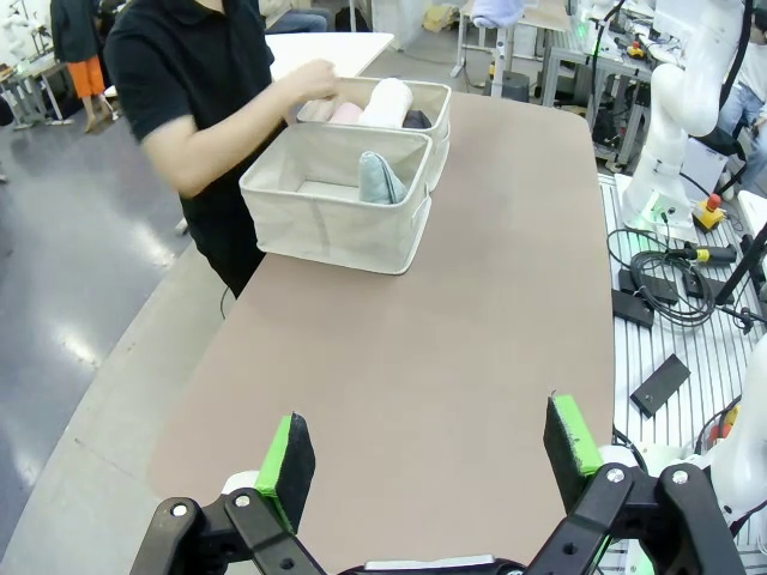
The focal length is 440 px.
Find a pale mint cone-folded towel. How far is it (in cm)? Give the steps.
Location: (380, 179)
Edge pixels: (383, 158), (383, 204)
Span in pixels = 204 - 158 = 46 px
Actual span ≈ 6.7 cm
Depth = focal length * actual span / span in pixels = 440 * 6.7 / 46 = 64.1 cm
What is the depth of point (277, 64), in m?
1.432
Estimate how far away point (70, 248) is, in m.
2.121
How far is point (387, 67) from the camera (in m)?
3.444
